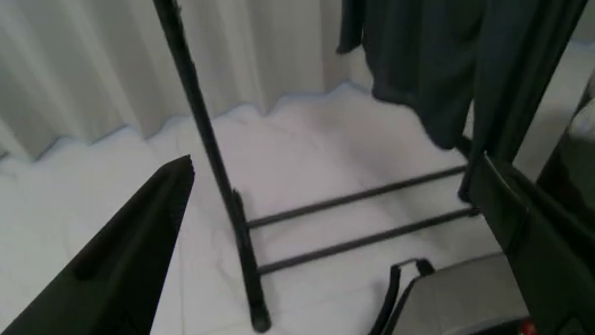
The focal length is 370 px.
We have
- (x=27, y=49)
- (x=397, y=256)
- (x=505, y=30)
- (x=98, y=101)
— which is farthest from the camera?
(x=98, y=101)

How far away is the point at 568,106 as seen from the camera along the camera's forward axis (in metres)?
1.270

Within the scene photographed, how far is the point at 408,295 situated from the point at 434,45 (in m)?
0.403

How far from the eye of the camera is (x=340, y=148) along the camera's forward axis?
46.32 inches

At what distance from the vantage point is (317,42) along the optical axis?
49.11 inches

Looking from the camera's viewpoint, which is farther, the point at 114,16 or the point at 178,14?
the point at 114,16

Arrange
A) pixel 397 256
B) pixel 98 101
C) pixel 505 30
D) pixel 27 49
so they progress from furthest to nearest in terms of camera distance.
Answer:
pixel 98 101, pixel 27 49, pixel 397 256, pixel 505 30

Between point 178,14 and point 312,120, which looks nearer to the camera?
point 178,14

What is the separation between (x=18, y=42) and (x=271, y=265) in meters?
0.920

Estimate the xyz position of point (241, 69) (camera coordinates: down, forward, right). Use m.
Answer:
(-0.331, 1.266, -0.190)

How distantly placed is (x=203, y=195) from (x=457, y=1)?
0.795 m

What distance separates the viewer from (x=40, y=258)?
3.071 feet

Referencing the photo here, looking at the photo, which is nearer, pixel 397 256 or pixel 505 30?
pixel 505 30

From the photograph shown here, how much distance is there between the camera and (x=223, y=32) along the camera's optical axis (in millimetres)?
1182

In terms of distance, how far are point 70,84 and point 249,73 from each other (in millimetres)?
548

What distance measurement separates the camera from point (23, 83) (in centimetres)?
110.6

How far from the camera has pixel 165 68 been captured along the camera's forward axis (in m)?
1.205

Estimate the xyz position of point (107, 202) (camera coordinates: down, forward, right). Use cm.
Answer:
(10.2, 106.7, -54.8)

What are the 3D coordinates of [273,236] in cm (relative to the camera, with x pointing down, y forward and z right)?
(17.7, 93.9, -6.1)

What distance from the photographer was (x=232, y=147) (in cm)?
121.8

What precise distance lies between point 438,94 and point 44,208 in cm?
109.1

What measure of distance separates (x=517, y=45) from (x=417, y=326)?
408mm

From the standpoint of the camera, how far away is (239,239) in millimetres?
848
